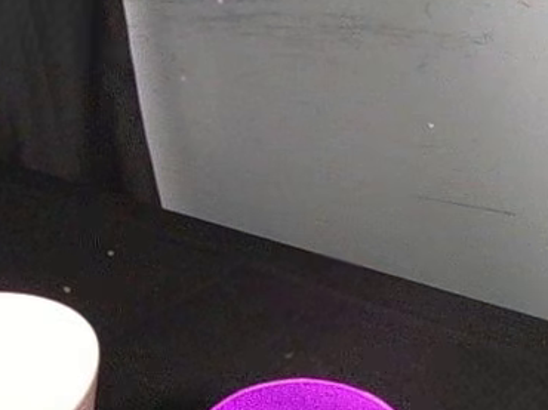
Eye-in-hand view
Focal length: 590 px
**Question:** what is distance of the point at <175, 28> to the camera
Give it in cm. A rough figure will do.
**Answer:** It's about 88 cm away.

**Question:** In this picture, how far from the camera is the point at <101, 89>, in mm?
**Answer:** It's about 868 mm away.

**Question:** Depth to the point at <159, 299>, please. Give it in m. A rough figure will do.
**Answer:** 0.40 m from the camera.

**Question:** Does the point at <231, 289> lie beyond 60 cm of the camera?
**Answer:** no

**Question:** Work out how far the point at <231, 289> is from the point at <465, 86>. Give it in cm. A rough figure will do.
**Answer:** Estimated: 39 cm.

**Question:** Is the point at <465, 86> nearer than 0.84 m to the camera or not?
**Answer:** yes

